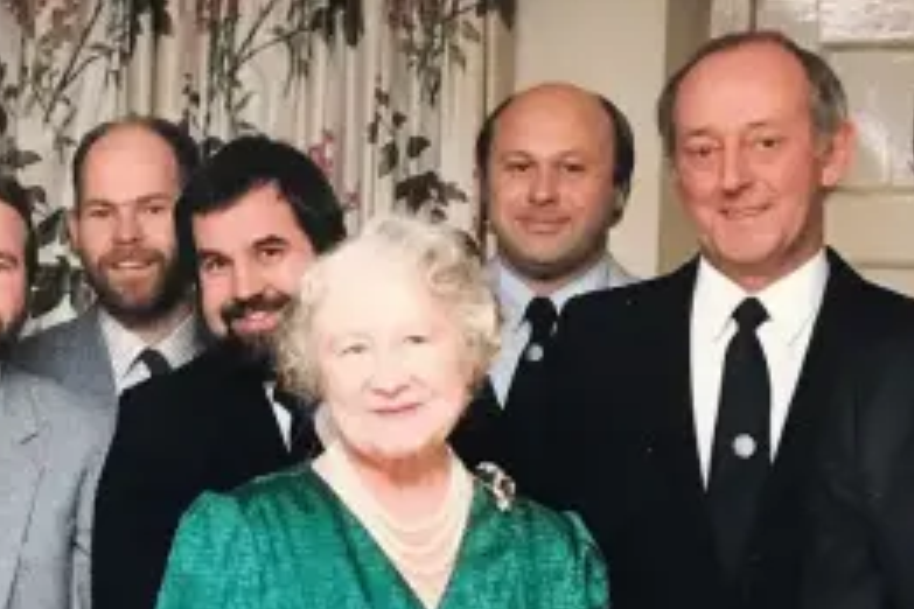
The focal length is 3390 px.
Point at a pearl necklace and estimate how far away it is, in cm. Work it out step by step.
Position in the image: (411, 537)
Endpoints: (327, 456), (457, 561)
Apparent size = √((457 - 327)² + (561 - 456)²) = 167 px
True size ≈ 15.7 cm
Depth = focal length · true size / apparent size = 3390 · 15.7 / 167 = 318.7 cm
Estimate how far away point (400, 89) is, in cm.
325.5
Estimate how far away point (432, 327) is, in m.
3.126
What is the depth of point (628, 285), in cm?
326.0
